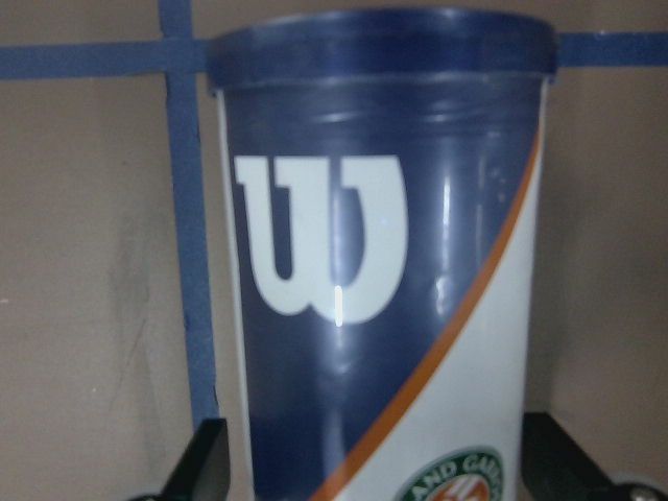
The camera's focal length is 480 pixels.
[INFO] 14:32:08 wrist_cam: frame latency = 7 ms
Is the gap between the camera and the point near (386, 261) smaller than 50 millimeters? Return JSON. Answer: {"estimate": false}
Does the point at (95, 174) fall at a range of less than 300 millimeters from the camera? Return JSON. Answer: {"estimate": true}
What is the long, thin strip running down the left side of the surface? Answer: a strip of blue tape
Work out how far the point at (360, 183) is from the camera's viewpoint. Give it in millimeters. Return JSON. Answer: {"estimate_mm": 85}
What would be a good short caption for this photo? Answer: A navy and white Wilson tennis ball can seen up close.
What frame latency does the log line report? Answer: The log line reports a frame latency of 7 ms.
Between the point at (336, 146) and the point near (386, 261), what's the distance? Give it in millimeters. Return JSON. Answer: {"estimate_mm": 22}
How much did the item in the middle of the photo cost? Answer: The photo doesn't show a price, so I can't tell what it cost.
